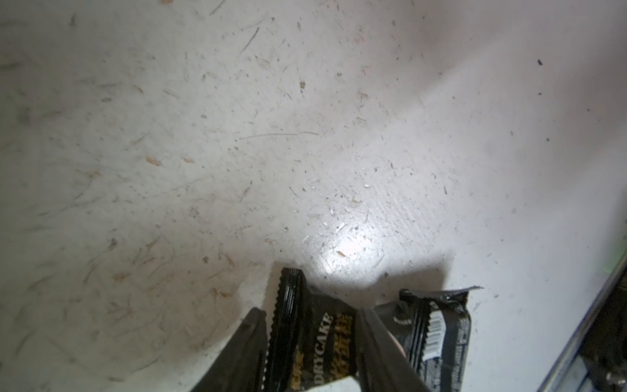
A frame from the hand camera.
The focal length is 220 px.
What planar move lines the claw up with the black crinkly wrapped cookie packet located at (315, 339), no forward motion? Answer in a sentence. The end effector points straight at the black crinkly wrapped cookie packet located at (315, 339) after shifting 0.1cm to the right and 1.1cm down.
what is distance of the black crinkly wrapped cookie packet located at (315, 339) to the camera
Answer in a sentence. As far as I can tell, the black crinkly wrapped cookie packet located at (315, 339) is 9.9cm from the camera.
